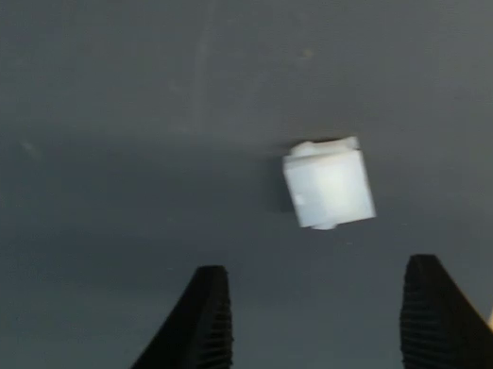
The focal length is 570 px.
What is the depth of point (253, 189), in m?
0.190
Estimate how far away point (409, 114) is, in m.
0.180
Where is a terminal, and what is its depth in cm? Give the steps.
Position in the image: (329, 183)
Edges: (317, 142), (338, 224)
Span in the image = sqrt((338 - 317)**2 + (224 - 142)**2) = 85 px
True span ~ 2.8 cm
Depth = focal length * true span / span in the image = 570 * 2.8 / 85 = 18.8 cm
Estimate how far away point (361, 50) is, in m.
0.170
